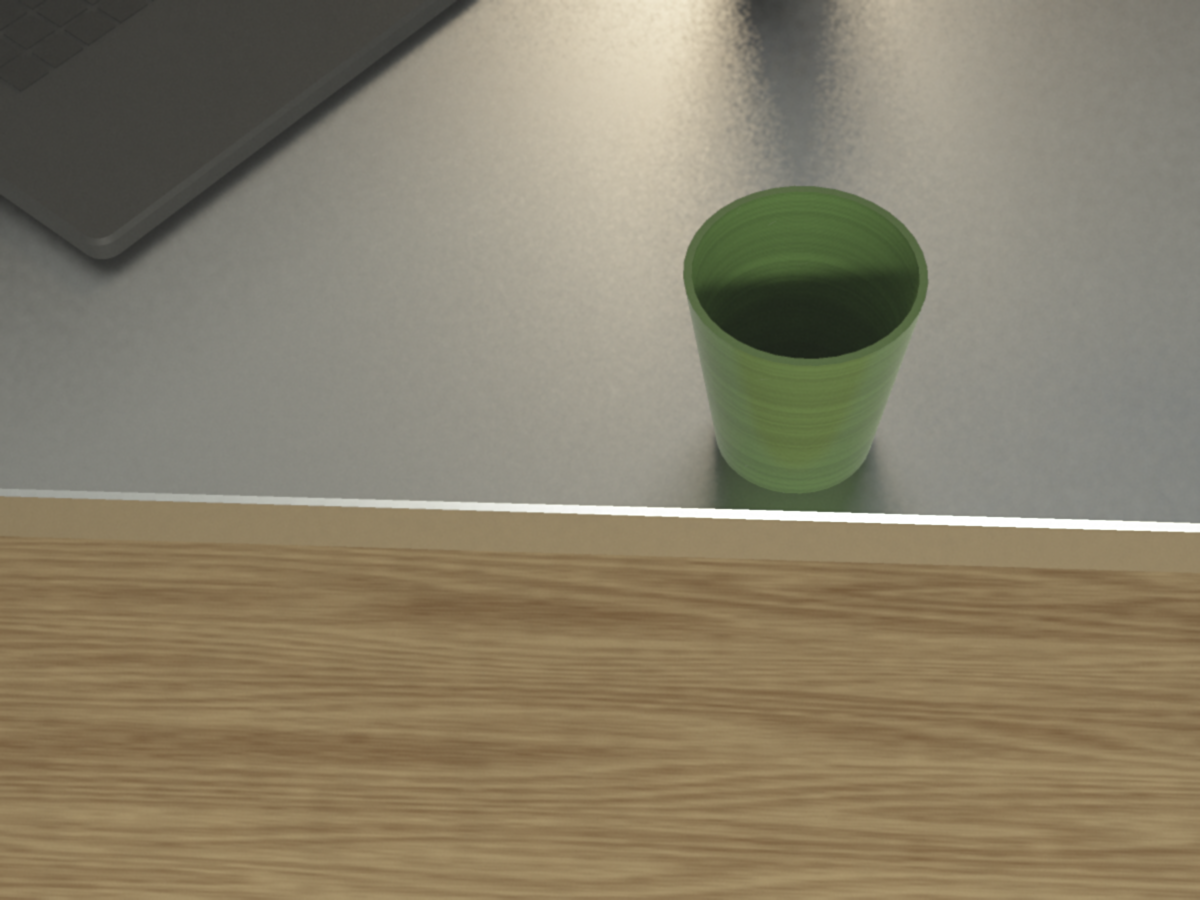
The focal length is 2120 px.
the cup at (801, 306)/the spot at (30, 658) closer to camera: cup at (801, 306)
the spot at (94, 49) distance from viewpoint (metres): 0.926
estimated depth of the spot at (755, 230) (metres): 0.763
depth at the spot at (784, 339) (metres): 0.803
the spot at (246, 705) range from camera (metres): 1.750
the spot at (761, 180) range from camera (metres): 0.883
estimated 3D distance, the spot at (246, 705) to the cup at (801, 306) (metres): 1.060
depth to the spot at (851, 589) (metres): 1.805
